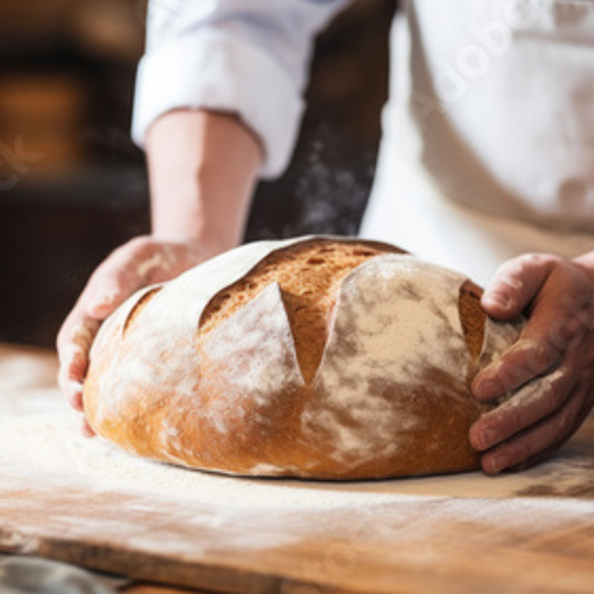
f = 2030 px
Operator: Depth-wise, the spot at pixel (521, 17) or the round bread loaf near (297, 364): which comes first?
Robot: round bread loaf near (297, 364)
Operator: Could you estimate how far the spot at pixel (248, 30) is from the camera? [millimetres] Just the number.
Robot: 1675
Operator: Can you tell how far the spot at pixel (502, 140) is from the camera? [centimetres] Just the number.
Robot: 160.6
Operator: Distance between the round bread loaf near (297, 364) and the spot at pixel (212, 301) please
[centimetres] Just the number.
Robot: 8.4
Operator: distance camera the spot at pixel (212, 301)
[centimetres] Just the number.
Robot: 135.5
